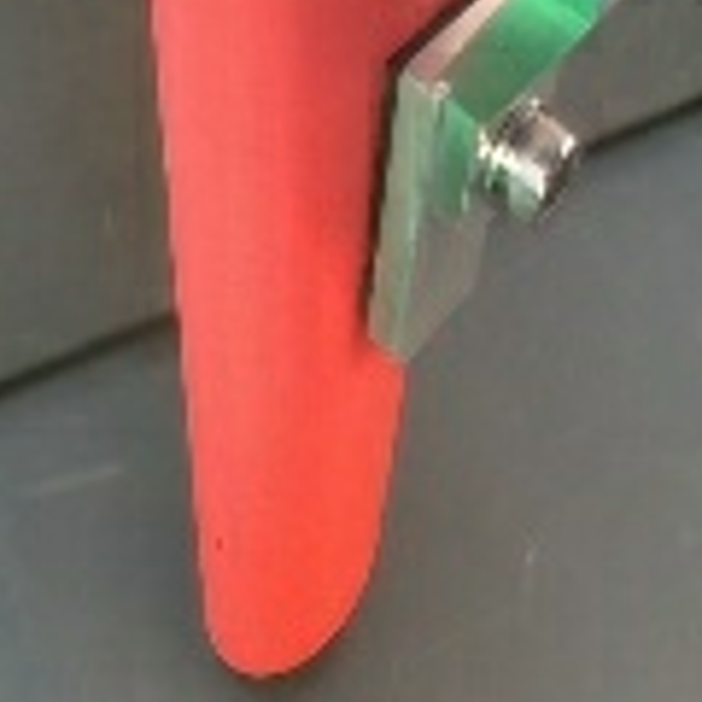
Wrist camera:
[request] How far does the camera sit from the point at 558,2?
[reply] About 4.9 in.
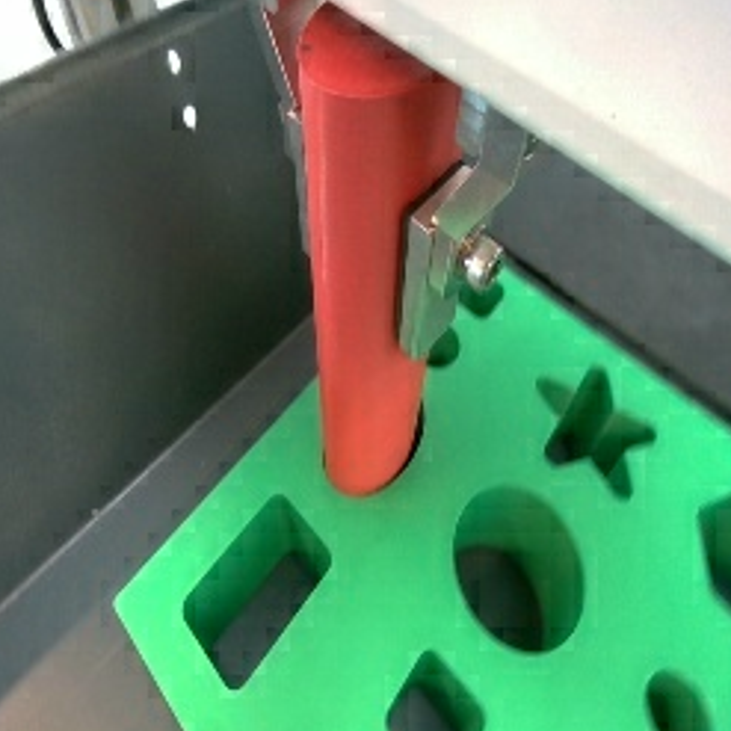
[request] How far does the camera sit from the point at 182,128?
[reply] About 9.1 in.
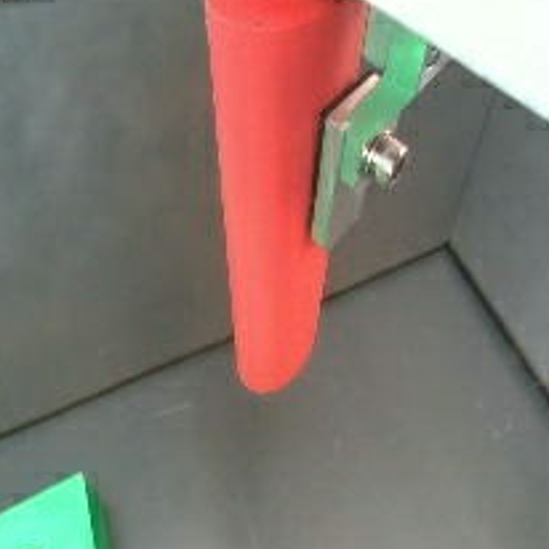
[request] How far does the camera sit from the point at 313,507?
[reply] About 11.4 in.
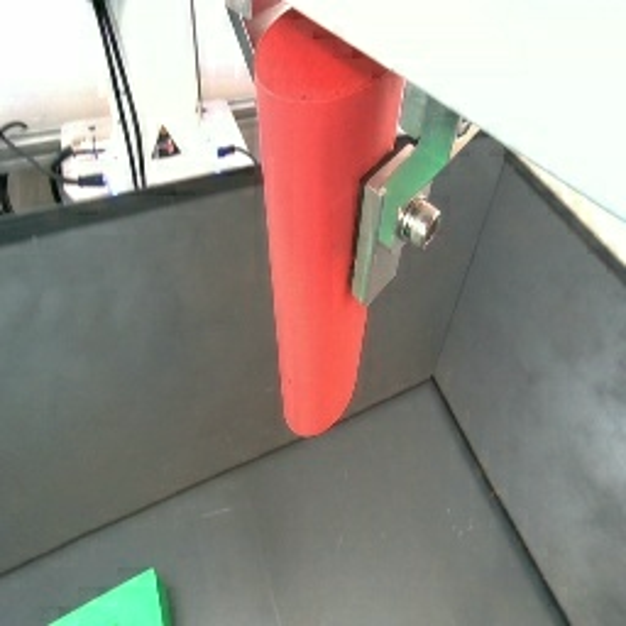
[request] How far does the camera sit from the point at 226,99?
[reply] About 31.6 in.
